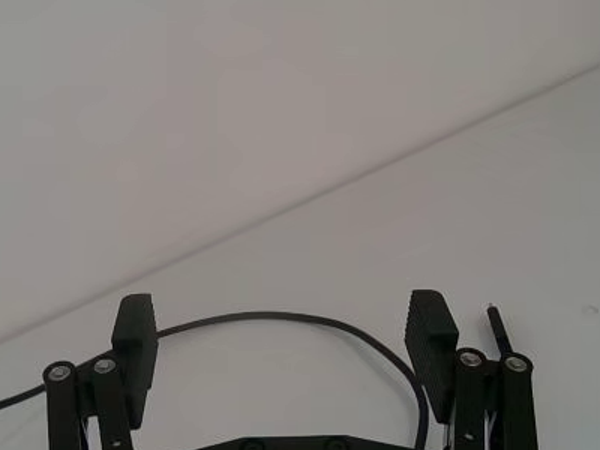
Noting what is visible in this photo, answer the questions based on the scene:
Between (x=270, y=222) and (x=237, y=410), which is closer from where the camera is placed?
(x=237, y=410)

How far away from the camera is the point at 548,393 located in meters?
0.313

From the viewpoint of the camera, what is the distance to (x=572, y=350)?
1.101ft

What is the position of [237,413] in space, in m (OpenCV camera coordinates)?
(-0.037, 0.110, 0.338)

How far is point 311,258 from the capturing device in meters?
0.468

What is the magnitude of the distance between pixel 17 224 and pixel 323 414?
0.787ft

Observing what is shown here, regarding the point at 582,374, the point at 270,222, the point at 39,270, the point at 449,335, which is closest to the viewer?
the point at 449,335

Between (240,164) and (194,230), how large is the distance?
0.219ft

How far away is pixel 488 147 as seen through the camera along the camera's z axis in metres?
0.579

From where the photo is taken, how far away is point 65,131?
0.391 m

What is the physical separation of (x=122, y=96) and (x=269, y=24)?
5.22 inches

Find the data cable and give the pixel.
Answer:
[231, 317]

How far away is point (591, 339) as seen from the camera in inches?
13.34

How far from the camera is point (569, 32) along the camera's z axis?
641mm

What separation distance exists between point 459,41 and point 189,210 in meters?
0.307

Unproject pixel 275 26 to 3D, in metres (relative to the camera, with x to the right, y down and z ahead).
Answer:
(-0.020, -0.155, 0.470)

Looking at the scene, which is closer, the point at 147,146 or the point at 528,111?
the point at 147,146

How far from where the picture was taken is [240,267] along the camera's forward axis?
471mm
